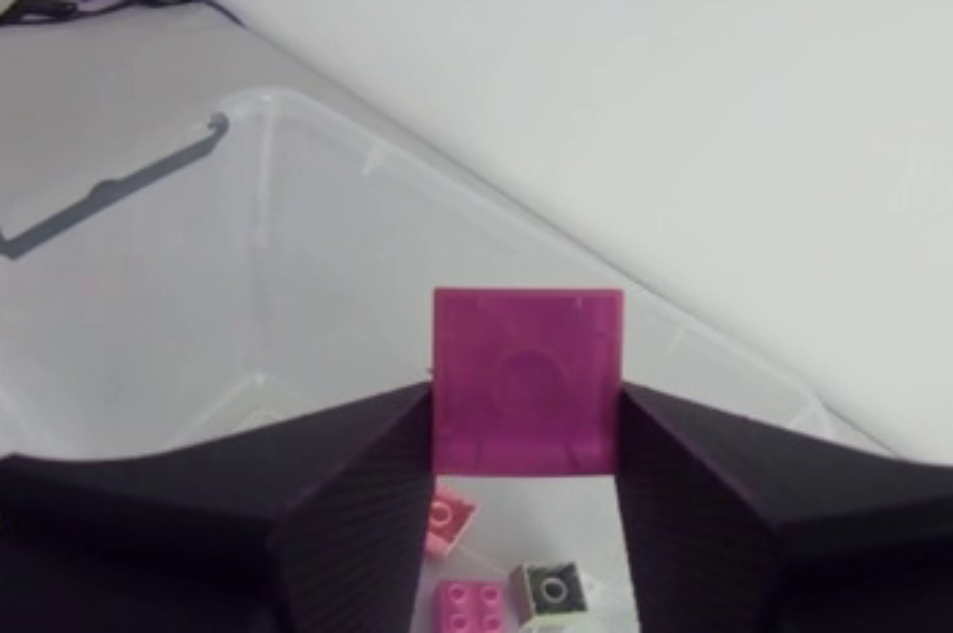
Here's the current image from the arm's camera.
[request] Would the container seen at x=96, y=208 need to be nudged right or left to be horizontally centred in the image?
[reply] right
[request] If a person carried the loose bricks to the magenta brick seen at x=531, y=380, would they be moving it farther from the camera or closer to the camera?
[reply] closer
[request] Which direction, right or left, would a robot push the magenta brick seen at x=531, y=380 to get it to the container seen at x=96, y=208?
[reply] left
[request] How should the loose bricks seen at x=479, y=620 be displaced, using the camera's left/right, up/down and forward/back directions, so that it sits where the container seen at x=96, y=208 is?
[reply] left 14.5 cm, up 19.6 cm and back 5.6 cm
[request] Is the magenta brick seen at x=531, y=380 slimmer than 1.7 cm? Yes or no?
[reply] no
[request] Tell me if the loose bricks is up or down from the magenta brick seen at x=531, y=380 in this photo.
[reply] down
